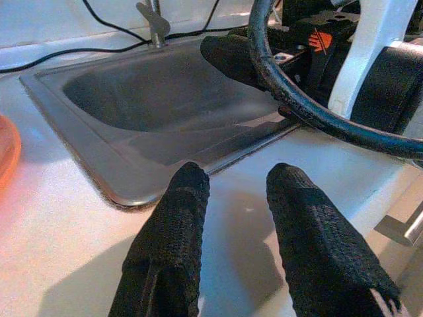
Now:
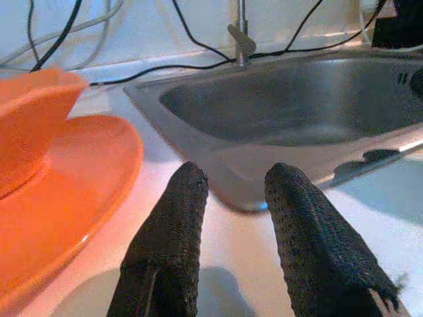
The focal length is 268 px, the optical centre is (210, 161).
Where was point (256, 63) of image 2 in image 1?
[174, 44]
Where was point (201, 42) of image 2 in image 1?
[109, 22]
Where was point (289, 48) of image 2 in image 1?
[207, 28]
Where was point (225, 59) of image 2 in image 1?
[140, 40]
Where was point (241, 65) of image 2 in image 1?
[158, 46]
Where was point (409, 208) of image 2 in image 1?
hidden
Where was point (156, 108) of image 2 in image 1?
[55, 99]
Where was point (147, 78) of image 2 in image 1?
[51, 64]
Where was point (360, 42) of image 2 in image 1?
[273, 21]
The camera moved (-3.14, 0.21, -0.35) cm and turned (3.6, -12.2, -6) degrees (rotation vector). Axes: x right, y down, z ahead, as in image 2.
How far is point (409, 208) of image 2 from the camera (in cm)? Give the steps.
Same point in image 1: hidden, so can't triangulate
Estimated depth ≈ 14.7 cm
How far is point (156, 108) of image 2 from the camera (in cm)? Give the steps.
Same point in image 1: (55, 99)
Lens distortion: small
Corrected for the turn = (55, 99) rotated by (-3.6, 12.2, 6) degrees = (131, 110)
Disparity in x = 131 - 156 = -25 px
Pixels from centre = 131 - 210 = -79 px
Depth = (focal length * move right - pixels from centre * move ahead) / disparity = (268 * (-3.14) - (-79) * (-0.35)) / (-25) = (-841.52 - 27.65) / (-25) = -869.17 / (-25) = 34.8 cm
